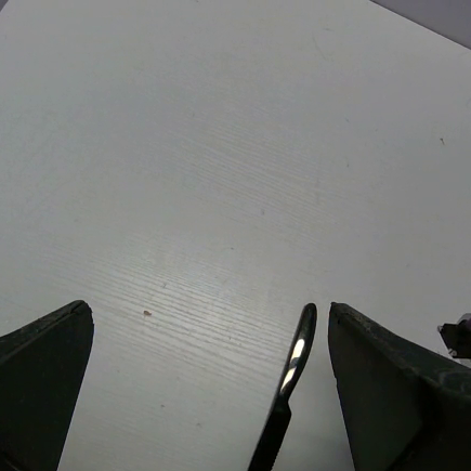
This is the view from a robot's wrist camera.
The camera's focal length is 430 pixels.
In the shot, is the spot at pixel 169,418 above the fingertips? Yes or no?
no
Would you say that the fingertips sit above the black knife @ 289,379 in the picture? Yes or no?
yes
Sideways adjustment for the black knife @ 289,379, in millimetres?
64 millimetres to the right
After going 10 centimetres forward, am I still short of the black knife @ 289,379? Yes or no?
no
